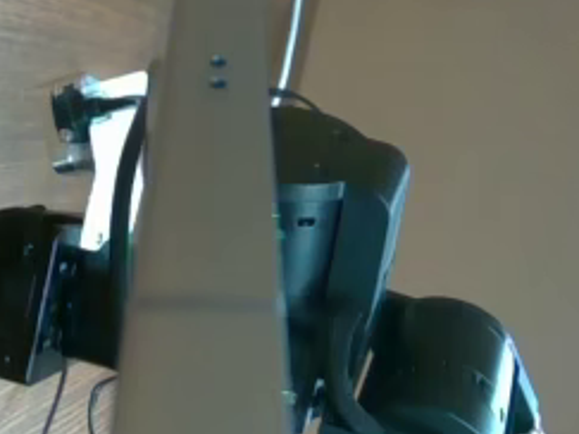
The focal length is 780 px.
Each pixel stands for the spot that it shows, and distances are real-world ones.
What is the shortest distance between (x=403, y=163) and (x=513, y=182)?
2.427 feet

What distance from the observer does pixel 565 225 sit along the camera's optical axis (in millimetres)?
969

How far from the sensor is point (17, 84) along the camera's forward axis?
42.2 centimetres

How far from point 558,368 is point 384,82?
1.374 ft

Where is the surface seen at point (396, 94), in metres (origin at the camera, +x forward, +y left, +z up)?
(0.998, -0.132, 0.155)

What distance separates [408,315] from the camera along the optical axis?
0.32 meters

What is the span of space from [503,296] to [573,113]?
0.24 meters

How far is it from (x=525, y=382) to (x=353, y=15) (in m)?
0.74

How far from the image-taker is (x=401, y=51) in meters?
0.99

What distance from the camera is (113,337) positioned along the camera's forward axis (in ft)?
1.01

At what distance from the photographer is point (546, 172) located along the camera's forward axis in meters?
0.97

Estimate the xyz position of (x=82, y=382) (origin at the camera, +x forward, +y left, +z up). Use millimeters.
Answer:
(606, 167, -133)

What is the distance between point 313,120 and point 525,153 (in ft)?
2.42

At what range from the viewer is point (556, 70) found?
953 millimetres

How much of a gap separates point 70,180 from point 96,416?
24.3 centimetres

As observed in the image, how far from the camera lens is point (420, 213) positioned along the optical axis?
100.7 centimetres

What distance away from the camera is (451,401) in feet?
0.92

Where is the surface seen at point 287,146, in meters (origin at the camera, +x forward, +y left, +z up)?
(0.270, 0.002, 0.024)
